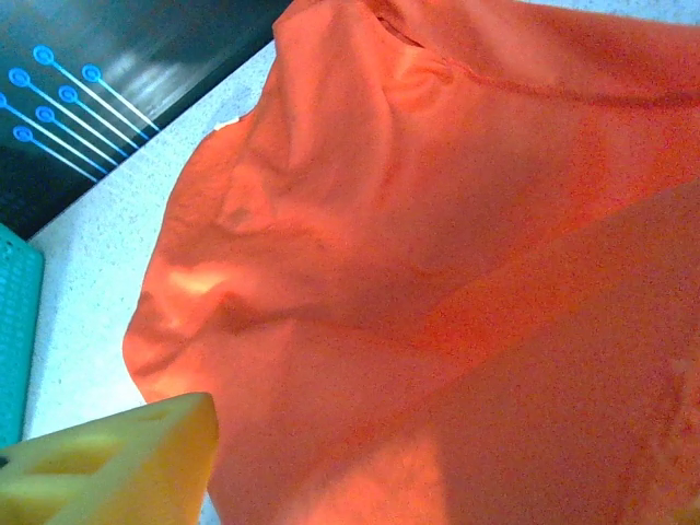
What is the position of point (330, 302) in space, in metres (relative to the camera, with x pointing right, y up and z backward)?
(-0.013, -0.028, -0.291)

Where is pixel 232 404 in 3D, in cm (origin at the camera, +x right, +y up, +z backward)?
(-7.4, -8.9, -26.6)

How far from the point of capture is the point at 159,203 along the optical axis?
0.447 m

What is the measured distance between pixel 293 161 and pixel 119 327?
0.736ft

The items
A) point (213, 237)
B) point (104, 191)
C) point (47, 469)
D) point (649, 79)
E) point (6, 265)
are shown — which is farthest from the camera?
point (104, 191)

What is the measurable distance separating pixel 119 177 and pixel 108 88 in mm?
101

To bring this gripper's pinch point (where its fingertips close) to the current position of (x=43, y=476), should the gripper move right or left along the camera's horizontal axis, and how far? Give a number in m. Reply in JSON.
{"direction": "left", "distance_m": 0.045}

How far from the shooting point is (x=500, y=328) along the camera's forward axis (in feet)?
0.740

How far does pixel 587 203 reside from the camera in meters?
0.241

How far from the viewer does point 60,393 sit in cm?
39.1

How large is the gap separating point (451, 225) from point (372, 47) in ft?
0.488

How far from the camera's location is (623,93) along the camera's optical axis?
258 millimetres

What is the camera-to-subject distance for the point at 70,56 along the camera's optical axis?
0.441m

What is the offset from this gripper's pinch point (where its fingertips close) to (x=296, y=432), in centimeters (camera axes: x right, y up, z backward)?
(-3.1, -6.2, -14.6)

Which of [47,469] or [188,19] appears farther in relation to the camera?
[188,19]

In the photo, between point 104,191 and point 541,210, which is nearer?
point 541,210

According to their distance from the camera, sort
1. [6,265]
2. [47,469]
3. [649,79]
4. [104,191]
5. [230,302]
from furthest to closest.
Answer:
[104,191], [6,265], [230,302], [649,79], [47,469]

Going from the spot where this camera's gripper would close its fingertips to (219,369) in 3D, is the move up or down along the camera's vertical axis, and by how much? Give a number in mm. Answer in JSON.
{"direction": "down", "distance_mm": 37}

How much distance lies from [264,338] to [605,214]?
0.705 ft

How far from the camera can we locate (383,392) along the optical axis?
229mm

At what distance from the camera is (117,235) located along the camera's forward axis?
45.8 cm

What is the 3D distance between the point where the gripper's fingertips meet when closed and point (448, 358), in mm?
148

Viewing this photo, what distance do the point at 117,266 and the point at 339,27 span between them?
31.5 centimetres

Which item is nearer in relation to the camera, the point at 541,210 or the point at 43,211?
the point at 541,210

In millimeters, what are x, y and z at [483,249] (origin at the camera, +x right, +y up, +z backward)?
(82, 7, -259)

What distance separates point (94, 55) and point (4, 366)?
0.328 meters

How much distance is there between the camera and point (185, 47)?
473mm
